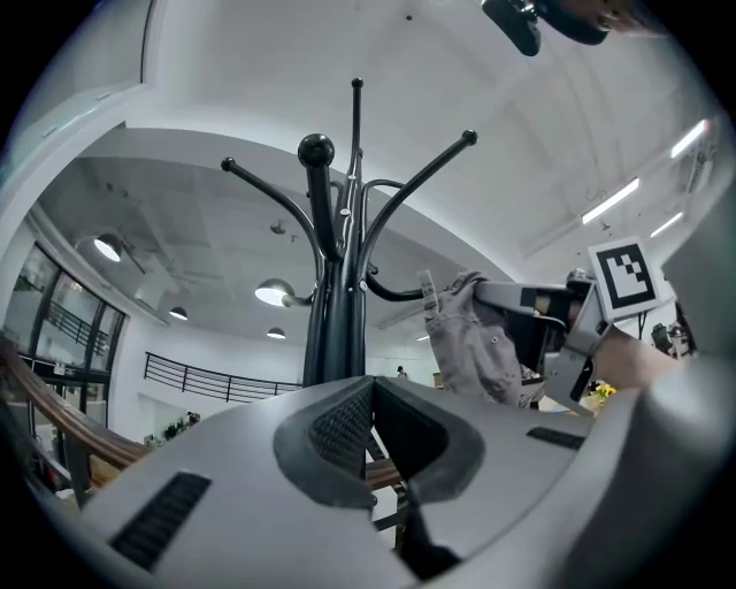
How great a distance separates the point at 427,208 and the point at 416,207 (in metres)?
0.134

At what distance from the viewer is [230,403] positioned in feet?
11.780

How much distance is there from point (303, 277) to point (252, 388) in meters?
3.835

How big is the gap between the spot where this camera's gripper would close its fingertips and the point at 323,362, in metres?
0.053

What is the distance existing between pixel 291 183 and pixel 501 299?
1.034m

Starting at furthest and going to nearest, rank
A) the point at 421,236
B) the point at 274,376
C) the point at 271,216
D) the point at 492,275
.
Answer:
the point at 274,376 > the point at 271,216 > the point at 492,275 > the point at 421,236

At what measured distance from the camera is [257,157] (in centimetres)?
62.6

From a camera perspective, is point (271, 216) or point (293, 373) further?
point (293, 373)

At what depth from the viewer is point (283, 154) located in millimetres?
645

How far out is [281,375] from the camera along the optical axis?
4.630m

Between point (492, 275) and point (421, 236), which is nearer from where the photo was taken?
point (421, 236)

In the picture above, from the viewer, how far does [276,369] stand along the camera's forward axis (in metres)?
4.611

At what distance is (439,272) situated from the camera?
3.281 m

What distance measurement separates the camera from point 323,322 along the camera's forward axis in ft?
0.505

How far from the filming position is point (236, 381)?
399.1 cm

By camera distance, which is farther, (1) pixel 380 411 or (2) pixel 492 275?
(2) pixel 492 275

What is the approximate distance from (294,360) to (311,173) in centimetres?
593.0

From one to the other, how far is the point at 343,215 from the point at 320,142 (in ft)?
0.406

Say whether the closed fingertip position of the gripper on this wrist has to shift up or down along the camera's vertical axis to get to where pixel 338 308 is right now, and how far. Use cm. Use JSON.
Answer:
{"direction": "up", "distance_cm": 4.0}

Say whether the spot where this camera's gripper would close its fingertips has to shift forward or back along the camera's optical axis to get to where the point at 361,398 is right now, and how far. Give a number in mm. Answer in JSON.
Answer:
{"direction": "back", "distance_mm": 19}

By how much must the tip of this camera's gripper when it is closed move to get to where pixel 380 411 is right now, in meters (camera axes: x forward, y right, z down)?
(-0.013, -0.002, 0.021)

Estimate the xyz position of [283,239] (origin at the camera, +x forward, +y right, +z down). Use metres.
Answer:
(2.451, -1.336, -0.834)

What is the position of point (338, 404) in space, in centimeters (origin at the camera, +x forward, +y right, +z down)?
(7.2, -1.5, 5.1)

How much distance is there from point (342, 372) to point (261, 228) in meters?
2.806

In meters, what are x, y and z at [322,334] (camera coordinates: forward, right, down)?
(0.149, -0.042, 0.036)

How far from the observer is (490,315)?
0.174m

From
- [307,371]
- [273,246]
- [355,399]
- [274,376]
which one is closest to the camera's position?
[355,399]
